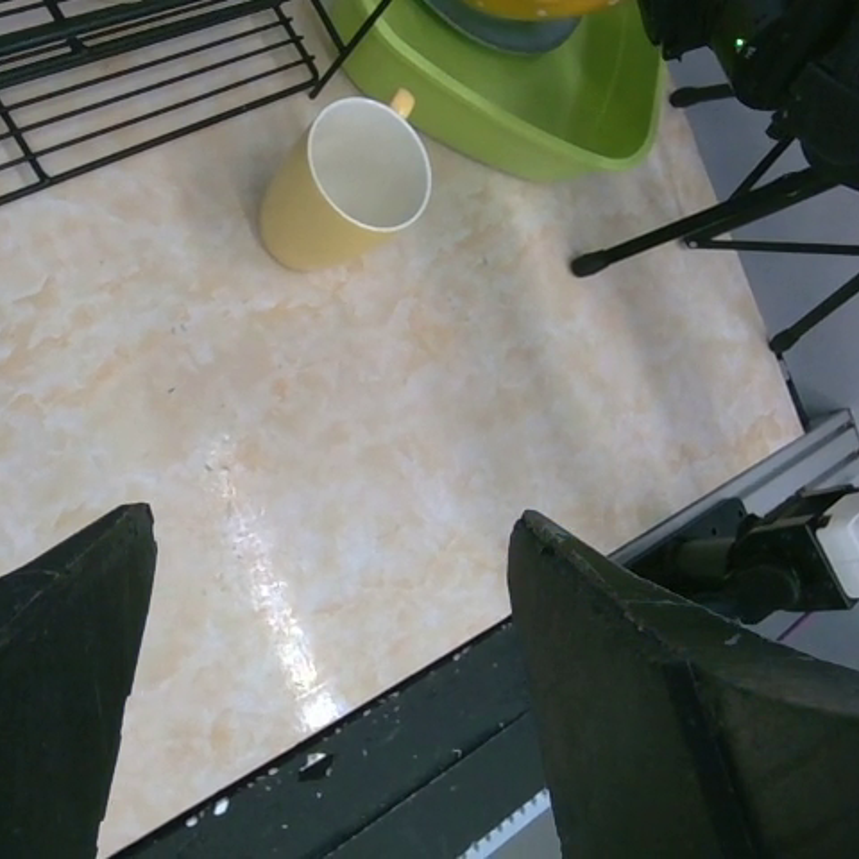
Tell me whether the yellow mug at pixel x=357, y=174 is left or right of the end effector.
Right.
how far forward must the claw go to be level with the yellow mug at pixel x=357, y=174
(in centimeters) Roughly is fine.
36 cm.
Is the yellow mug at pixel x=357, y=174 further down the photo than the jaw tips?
No.
